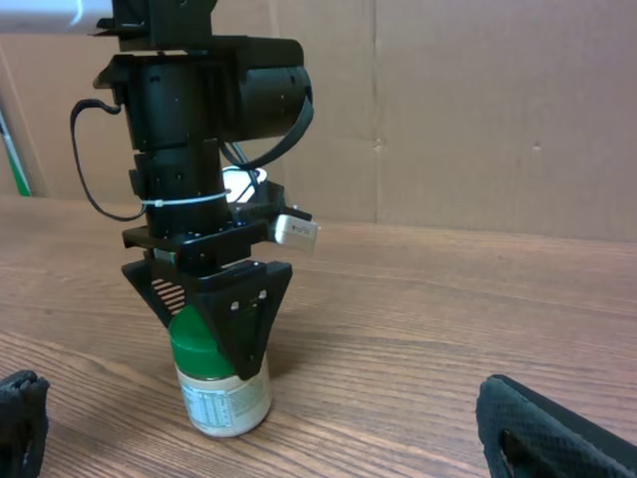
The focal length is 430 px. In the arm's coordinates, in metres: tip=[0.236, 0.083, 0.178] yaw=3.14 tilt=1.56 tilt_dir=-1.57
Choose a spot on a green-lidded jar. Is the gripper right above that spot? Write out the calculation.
Green-lidded jar: at (227, 402)
Going straight down, the gripper lands: below the picture
Offset right in the picture ~ -0.047 m
Offset up in the picture ~ 0.150 m
Picture right, in the arm's axes = (cos(yaw), sin(yaw)) = (cos(3.14), sin(3.14)) = (-1.000, 0.002)
Picture up, in the arm's axes = (-sin(yaw), cos(yaw)) = (-0.002, -1.000)
Move = offset right * picture right + offset up * picture up = -0.047 * (-1.000, 0.002) + 0.150 * (-0.002, -1.000) = (0.047, -0.150) m
New position = tip + move = (0.236, 0.083) + (0.047, -0.150) = (0.283, -0.067) m
Distance to move = sqrt(0.047**2 + (-0.150)**2) = 0.157 m
Lined up (within 0.02 m)? 0.157 >= 0.02, so no
